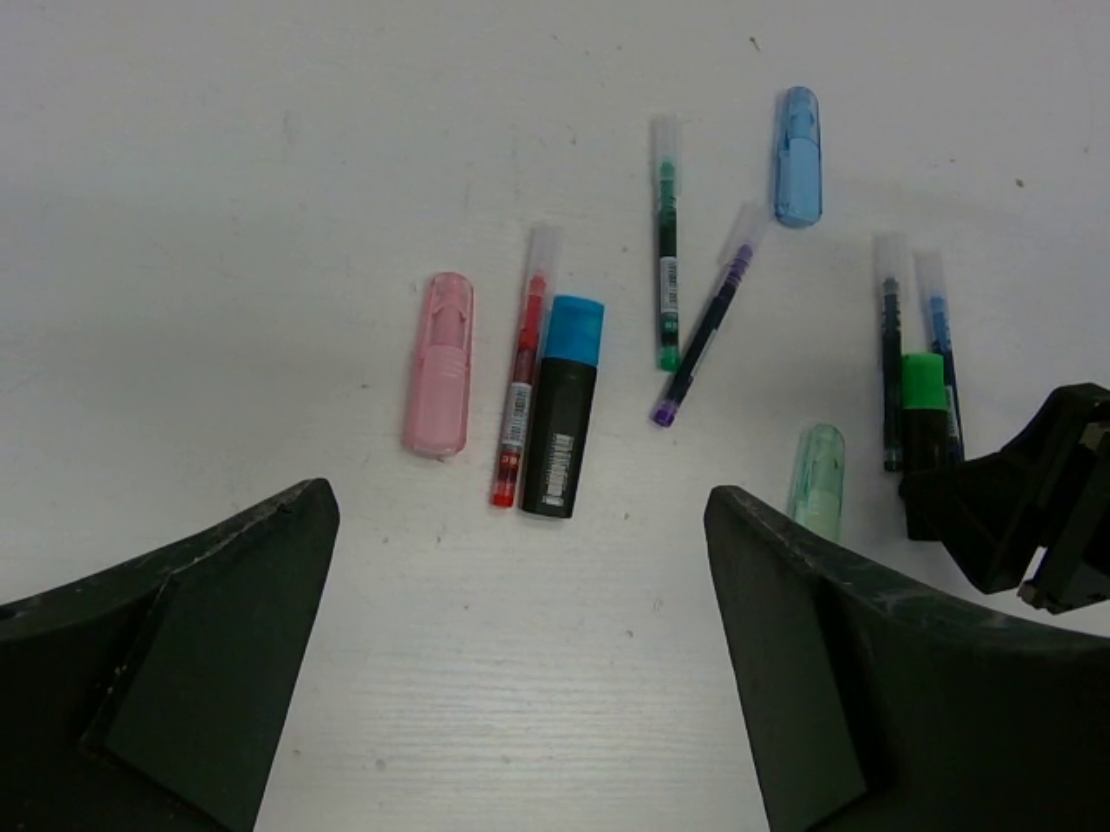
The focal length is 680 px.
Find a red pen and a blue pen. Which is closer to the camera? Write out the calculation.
Red pen: pixel (545, 234), depth ≈ 34.3 cm
Blue pen: pixel (927, 260), depth ≈ 41.1 cm
Depths: 34.3 < 41.1
Closer: red pen
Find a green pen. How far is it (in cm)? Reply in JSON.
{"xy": [665, 129], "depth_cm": 37.2}
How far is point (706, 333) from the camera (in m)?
0.353
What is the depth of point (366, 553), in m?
0.296
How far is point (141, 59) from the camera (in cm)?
30.2
